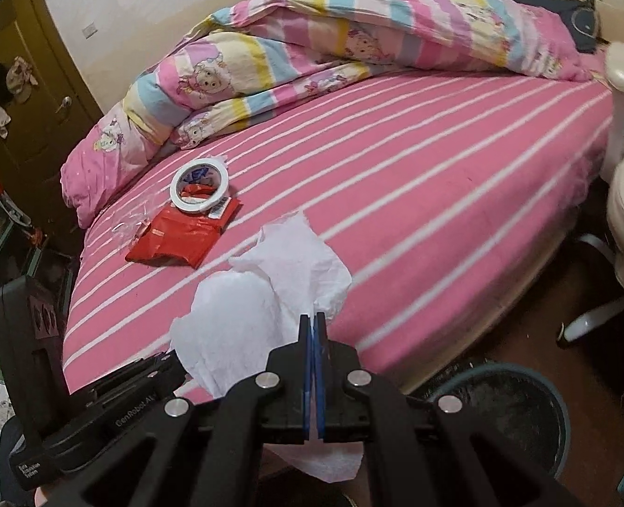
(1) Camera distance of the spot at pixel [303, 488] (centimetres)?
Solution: About 52.5 cm
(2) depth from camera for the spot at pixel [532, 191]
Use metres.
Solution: About 0.336 m
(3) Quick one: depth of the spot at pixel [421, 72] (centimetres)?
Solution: About 65.5 cm
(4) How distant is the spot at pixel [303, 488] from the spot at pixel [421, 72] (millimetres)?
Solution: About 1143 mm
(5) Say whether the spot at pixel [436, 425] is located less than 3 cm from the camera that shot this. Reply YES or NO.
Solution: NO
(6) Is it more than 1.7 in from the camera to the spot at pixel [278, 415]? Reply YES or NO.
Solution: YES
